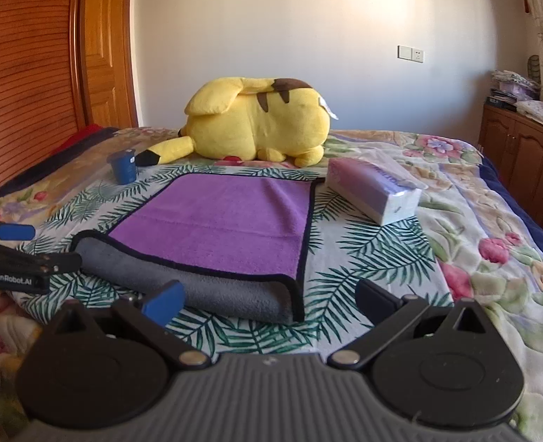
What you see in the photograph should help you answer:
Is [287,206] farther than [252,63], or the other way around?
[252,63]

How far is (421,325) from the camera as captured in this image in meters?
0.074

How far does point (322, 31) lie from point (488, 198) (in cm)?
130.1

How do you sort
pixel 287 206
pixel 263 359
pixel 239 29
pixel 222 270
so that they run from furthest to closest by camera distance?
pixel 239 29
pixel 287 206
pixel 222 270
pixel 263 359

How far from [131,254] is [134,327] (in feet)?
0.784

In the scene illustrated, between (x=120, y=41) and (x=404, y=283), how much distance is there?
6.710 ft

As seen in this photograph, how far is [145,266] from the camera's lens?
260mm

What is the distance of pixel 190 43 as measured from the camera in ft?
4.465

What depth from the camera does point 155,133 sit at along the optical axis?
878 millimetres

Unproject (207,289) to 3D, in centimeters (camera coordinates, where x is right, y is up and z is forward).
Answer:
(-6.1, -6.6, 23.9)

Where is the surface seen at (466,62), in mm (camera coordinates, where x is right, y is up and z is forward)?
(1213, 987, 1038)

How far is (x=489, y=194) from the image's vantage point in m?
0.489

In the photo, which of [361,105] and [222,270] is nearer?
[222,270]

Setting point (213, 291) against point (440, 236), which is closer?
point (213, 291)

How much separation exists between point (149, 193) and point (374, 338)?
0.478m

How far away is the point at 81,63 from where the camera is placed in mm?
629

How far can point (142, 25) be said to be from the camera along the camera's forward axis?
129.7 centimetres

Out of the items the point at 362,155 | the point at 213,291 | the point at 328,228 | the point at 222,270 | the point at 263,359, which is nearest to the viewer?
the point at 263,359

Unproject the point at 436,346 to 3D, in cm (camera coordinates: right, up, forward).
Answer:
(4.4, -3.3, 5.3)

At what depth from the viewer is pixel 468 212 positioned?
1.384 feet

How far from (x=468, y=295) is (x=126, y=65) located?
2107 millimetres

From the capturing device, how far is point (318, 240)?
33.1 cm

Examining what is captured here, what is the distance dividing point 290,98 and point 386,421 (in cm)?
63.5
